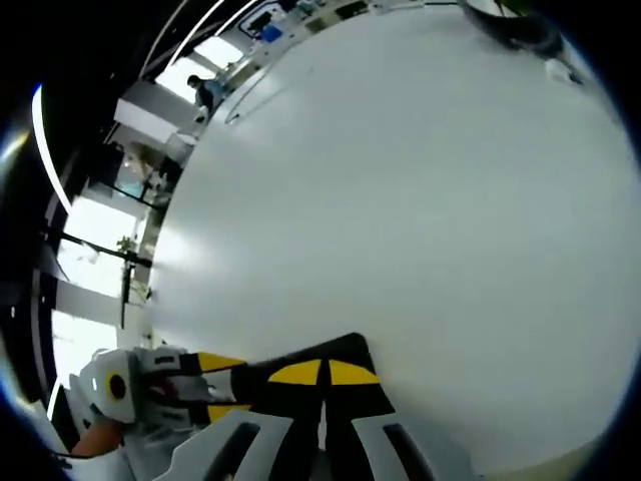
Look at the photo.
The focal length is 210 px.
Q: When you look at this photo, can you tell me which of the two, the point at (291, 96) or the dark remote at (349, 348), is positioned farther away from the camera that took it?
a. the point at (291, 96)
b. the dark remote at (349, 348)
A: a. the point at (291, 96)
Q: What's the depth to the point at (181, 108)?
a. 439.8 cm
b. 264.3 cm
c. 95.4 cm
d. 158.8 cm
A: b. 264.3 cm
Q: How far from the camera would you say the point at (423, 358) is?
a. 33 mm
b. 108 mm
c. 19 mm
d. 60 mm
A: b. 108 mm
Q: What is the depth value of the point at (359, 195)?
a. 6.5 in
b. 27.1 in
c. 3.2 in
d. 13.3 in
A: a. 6.5 in
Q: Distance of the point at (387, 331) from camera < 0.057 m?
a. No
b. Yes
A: a. No
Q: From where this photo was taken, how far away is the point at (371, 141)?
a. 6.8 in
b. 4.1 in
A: a. 6.8 in
